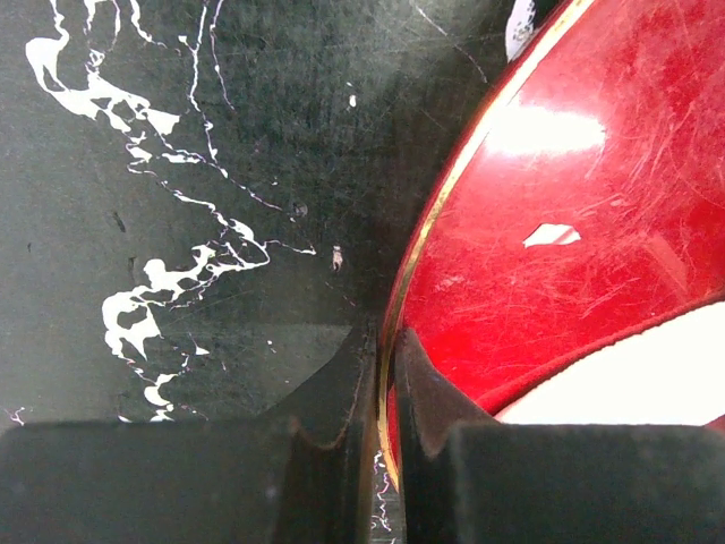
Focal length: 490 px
What is the depth value of the red plate @ (623, 226)?
A) 7.4 centimeters
B) 13.1 centimeters
Answer:
B)
How far is the spot at (280, 197) from where the picture was taken?
A) 22.5 centimeters
B) 12.8 centimeters
C) 7.3 centimeters
D) 39.4 centimeters
Answer:
B)
Can you tell how far the spot at (163, 217) is from the camera?
A) 7.4 centimeters
B) 13.1 centimeters
C) 4.2 centimeters
D) 2.4 centimeters
Answer:
B)
